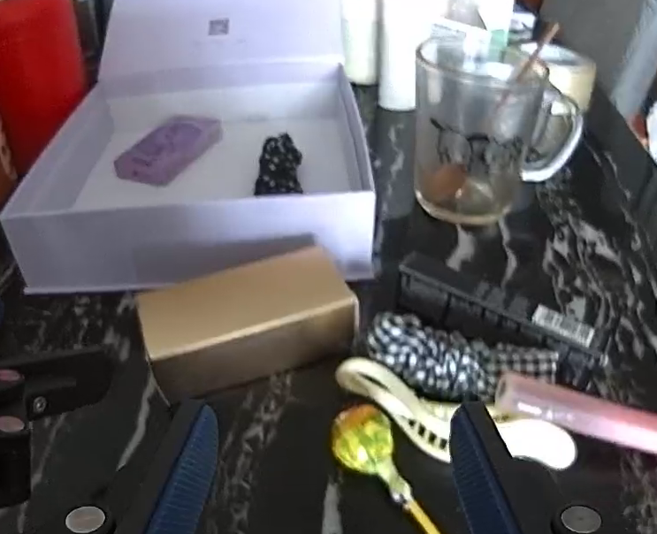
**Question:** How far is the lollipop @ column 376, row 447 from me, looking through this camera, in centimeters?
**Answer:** 21.1 centimeters.

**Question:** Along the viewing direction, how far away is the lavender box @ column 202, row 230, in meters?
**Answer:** 0.293 meters.

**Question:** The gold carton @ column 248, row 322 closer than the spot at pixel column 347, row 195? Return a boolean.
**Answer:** True

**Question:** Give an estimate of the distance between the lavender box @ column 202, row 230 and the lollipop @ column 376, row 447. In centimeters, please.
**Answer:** 15.2 centimeters.

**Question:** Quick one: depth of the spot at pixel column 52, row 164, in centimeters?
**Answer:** 34.9 centimeters.

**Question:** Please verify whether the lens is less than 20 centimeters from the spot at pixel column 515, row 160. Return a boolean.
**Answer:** False

